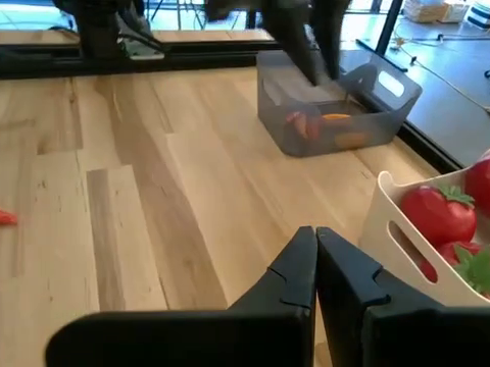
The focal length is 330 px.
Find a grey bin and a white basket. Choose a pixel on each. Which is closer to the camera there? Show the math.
Grey bin: pixel (308, 136), depth: about 39.6 cm
White basket: pixel (388, 246), depth: about 27.9 cm
Compare the depths: 27.9 < 39.6
Closer to the camera: white basket
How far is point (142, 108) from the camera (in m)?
0.445
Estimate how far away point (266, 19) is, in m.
0.288
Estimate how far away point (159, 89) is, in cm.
48.9
